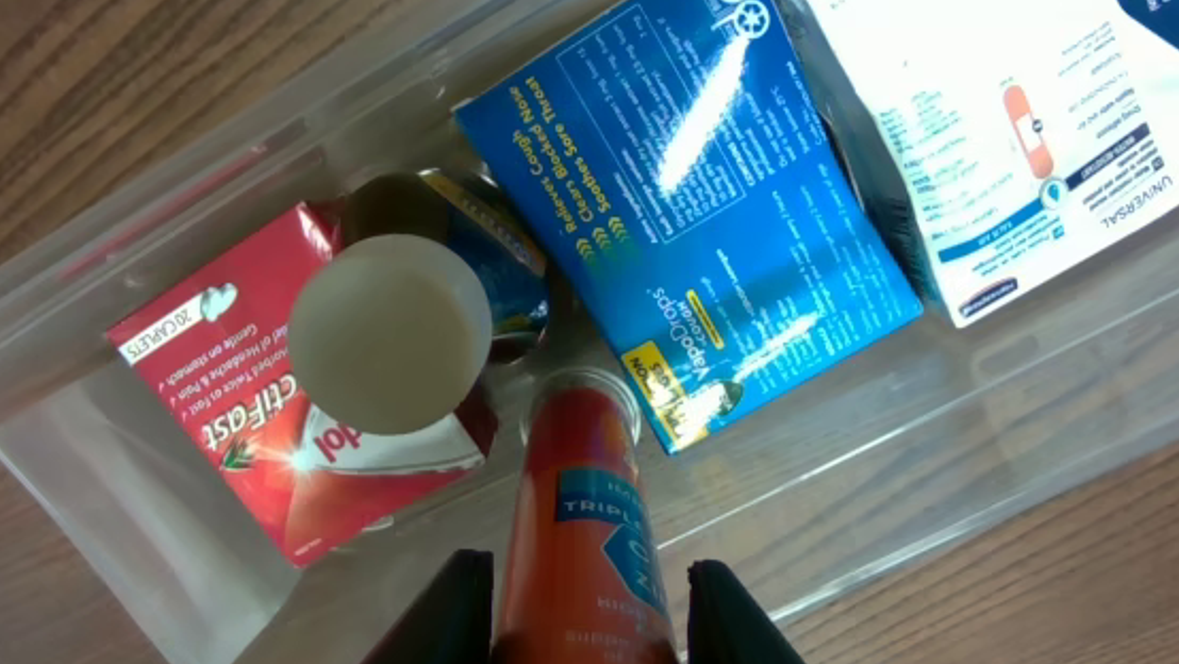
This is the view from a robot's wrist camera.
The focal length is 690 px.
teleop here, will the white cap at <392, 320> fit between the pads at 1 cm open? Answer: No.
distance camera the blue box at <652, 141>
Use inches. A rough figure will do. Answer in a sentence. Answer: The camera sees the blue box at <652, 141> at a depth of 7 in.
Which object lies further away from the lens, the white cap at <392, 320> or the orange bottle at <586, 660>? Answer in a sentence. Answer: Seen from the camera, of the white cap at <392, 320> and the orange bottle at <586, 660> the further one is the white cap.
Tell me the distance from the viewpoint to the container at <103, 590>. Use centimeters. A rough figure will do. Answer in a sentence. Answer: The camera is separated from the container at <103, 590> by 25 cm.
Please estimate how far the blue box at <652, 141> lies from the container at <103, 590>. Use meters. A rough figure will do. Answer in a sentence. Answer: Taking depth into account, the blue box at <652, 141> and the container at <103, 590> are 0.25 m apart.
